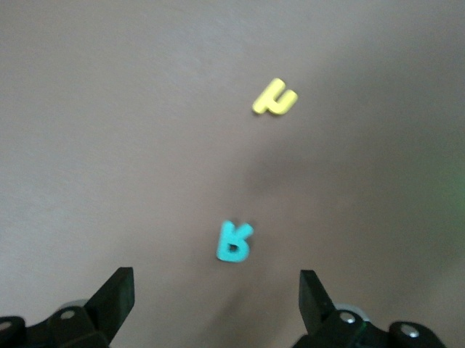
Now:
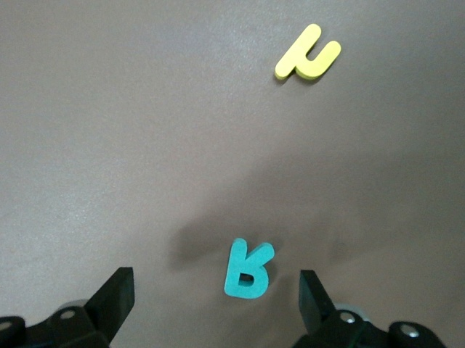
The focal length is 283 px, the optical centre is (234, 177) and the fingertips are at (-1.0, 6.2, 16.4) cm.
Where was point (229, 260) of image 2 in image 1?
[219, 236]
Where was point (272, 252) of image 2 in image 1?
[251, 229]
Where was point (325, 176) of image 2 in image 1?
[289, 177]
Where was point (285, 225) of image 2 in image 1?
[261, 210]
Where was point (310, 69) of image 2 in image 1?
[277, 108]
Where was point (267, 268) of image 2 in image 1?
[248, 241]
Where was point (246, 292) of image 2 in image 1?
[233, 257]
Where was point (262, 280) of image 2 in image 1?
[245, 249]
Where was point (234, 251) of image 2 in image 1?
[223, 229]
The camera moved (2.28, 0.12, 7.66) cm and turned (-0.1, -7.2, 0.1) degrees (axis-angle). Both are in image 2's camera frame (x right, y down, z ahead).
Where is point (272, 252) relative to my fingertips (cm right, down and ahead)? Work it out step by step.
In image 1: (251, 229)
Lens distortion: small
Corrected for the turn = (251, 229) rotated by (0.1, 7.2, -0.1) degrees = (287, 229)
Disparity in y = 229 - 252 = -23 px
Pixels from centre = 229 - 177 = 52 px
Depth = (focal length * move down - pixels from centre * move ahead) / disparity = (283 * 0.12 - 52 * 7.66) / (-23) = (33.96 - 398.32) / (-23) = -364.36 / (-23) = 15.8 cm
Right of the camera = (x - centre x) * depth / focal length = (272 - 234) * 15.8 / 283 = 2.1 cm
Down from the camera = (y - centre y) * depth / focal length = (252 - 177) * 15.8 / 283 = 4.2 cm
From the fingertips = (right, down, depth) - fingertips = (2.1, 4.2, 15.8) - (-1.0, 6.2, 16.4) = (3.1, -2.0, -0.6) cm
Between the fingers? no
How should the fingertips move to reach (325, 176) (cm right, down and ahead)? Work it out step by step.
In image 1: (289, 177)
Lens distortion: small
Corrected for the turn = (289, 177) rotated by (0.1, 7.2, -0.1) degrees = (327, 176)
Disparity in x = 327 - 325 = 2 px, too small to triangulate
Estimated depth: about 16.6 cm
Right of the camera = (x - centre x) * depth / focal length = (325 - 234) * 16.6 / 283 = 5.3 cm
Down from the camera = (y - centre y) * depth / focal length = (176 - 177) * 16.6 / 283 = -0.1 cm
From the fingertips = (right, down, depth) - fingertips = (5.3, -0.1, 16.6) - (-1.0, 6.2, 16.4) = (6.3, -6.3, 0.2) cm
Between the fingers? no
